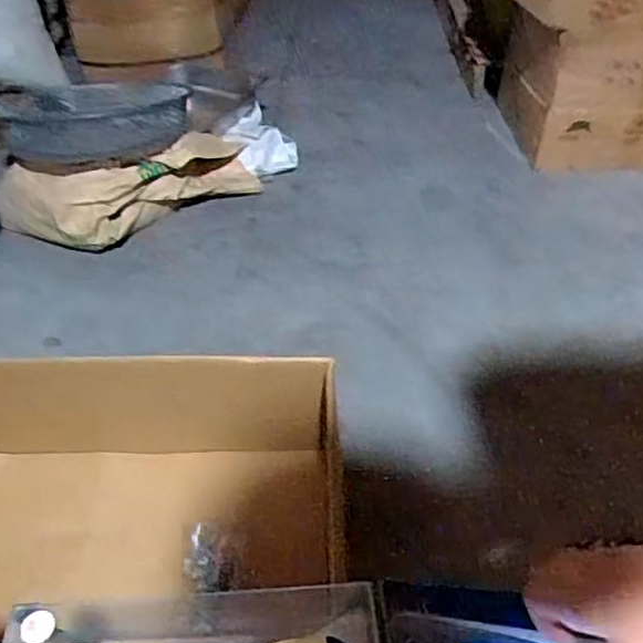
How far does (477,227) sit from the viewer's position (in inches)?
56.50

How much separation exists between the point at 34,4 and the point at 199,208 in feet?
1.740

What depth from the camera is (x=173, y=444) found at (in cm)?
101.3

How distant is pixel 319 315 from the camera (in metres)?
1.274

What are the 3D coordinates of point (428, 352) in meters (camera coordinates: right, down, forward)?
(0.200, 0.058, 1.270)

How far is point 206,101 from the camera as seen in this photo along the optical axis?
5.528 feet

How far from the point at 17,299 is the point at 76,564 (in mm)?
561

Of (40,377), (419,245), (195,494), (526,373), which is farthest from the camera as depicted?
(419,245)

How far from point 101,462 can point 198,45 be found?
49.03 inches

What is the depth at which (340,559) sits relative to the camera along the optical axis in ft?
3.088

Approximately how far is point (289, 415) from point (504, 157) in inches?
36.63

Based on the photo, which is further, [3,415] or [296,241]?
[296,241]

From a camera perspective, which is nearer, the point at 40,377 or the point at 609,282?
the point at 40,377

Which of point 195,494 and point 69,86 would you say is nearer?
point 195,494

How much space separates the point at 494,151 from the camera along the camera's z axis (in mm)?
1586

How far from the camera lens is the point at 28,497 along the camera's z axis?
0.953 m

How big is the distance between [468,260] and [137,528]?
81.7 cm

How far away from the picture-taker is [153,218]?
55.90 inches

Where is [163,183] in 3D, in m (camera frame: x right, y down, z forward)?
(-0.324, -0.283, 1.389)

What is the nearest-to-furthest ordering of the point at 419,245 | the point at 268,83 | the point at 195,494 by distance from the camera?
the point at 195,494 < the point at 419,245 < the point at 268,83

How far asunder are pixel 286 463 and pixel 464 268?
1.968 ft

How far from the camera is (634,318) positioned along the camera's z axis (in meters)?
1.310

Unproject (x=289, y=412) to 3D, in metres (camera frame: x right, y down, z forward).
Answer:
(-0.045, 0.128, 0.954)
